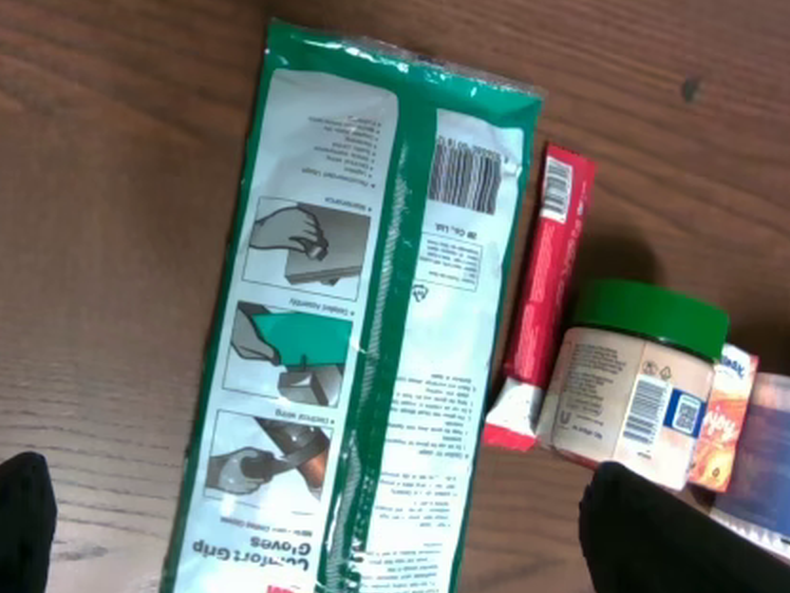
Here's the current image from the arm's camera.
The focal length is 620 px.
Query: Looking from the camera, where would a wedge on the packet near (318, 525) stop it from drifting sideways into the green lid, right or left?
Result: right
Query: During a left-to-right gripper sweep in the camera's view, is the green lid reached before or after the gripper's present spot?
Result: after
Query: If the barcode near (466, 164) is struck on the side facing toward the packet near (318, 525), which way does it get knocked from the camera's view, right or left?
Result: right
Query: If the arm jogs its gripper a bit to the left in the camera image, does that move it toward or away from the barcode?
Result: away from
